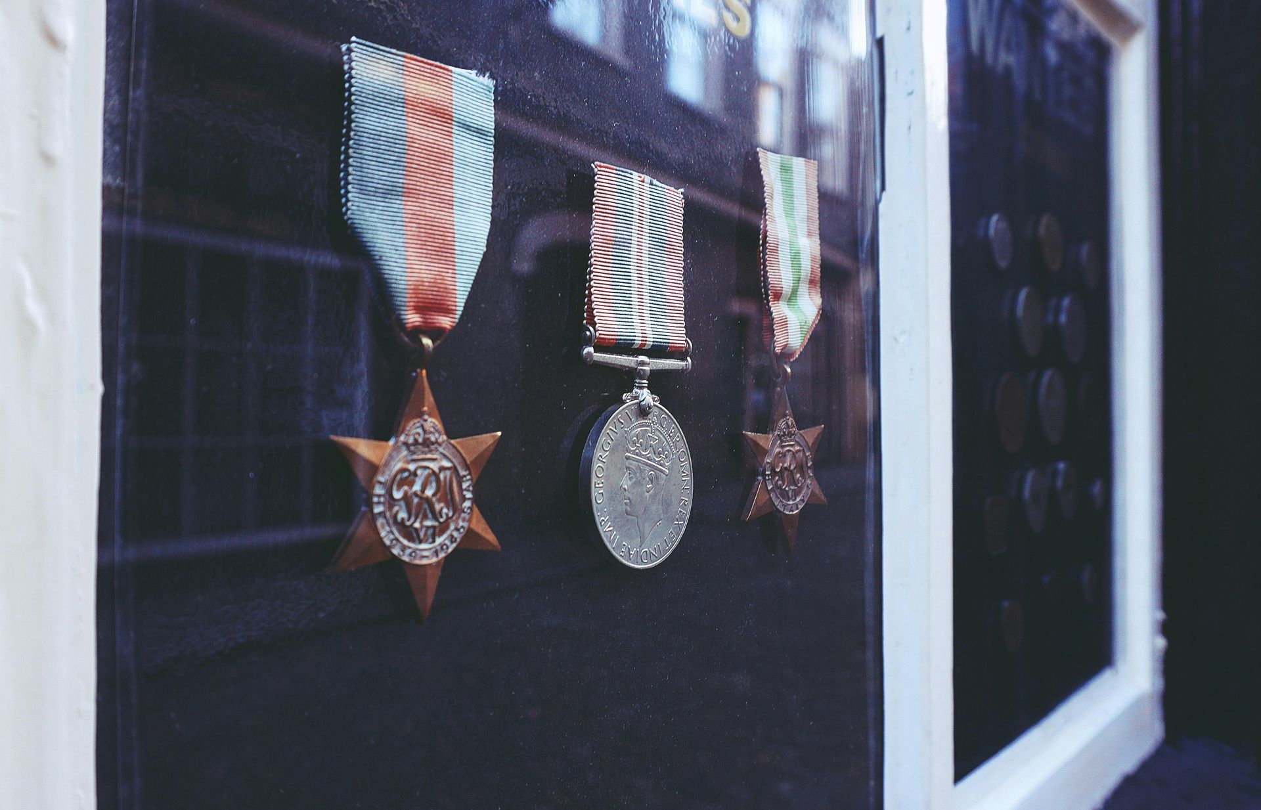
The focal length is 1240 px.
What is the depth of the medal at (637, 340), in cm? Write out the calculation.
Edges: (637, 172), (635, 569)
Real size ~ 8.5 cm
Size in pixels = sqrt((637 - 635)**2 + (569 - 172)**2) = 397 px
Distance from the camera = focal length * real size / size in pixels = 1240 * 8.5 / 397 = 26.5 cm
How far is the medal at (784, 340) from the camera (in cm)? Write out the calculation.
Edges: (791, 156), (789, 549)
Real size ~ 9.8 cm
Size in pixels = sqrt((791 - 789)**2 + (549 - 156)**2) = 393 px
Distance from the camera = focal length * real size / size in pixels = 1240 * 9.8 / 393 = 30.9 cm
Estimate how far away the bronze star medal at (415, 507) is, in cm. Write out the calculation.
Edges: (421, 368), (423, 617)
Real size ~ 4.5 cm
Size in pixels = sqrt((423 - 421)**2 + (617 - 368)**2) = 249 px
Distance from the camera = focal length * real size / size in pixels = 1240 * 4.5 / 249 = 22.4 cm
